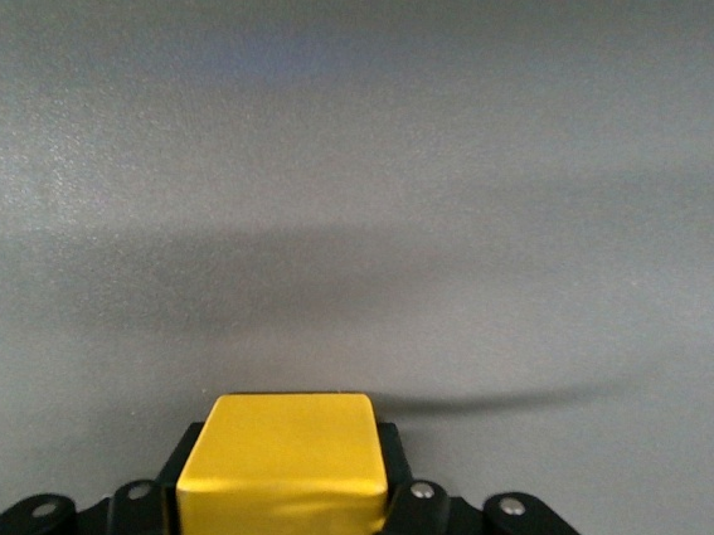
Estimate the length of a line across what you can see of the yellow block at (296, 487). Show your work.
Actual size ≈ 4.7 cm
Endpoints: (175, 487), (387, 487)
Size in pixels = 387 - 175 = 212 px
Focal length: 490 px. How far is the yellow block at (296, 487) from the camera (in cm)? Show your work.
Depth = focal length × actual size / size in pixels = 490 × 4.7 / 212 = 10.9 cm
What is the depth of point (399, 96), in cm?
13.6
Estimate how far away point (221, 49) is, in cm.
13.3
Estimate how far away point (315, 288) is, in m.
0.146
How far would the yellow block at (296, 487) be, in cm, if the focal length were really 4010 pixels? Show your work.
Depth = focal length × actual size / size in pixels = 4010 × 4.7 / 212 = 88.9 cm
